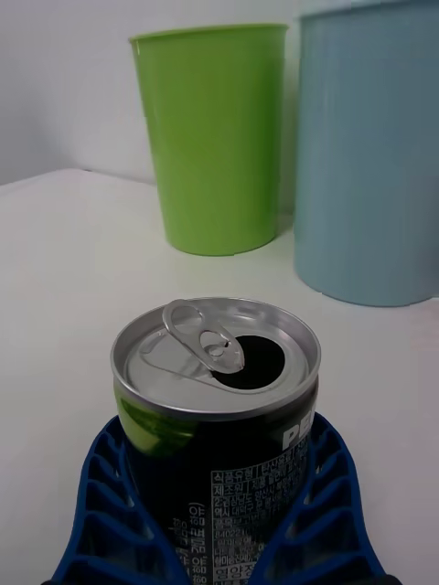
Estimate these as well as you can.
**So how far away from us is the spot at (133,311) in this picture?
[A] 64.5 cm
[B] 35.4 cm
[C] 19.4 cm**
B

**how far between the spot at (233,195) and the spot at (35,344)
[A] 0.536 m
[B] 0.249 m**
B

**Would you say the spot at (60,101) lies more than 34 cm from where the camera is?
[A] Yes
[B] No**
A

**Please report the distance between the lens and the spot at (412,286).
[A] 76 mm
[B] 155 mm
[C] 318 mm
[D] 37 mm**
C

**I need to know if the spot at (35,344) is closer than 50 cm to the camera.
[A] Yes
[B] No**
A

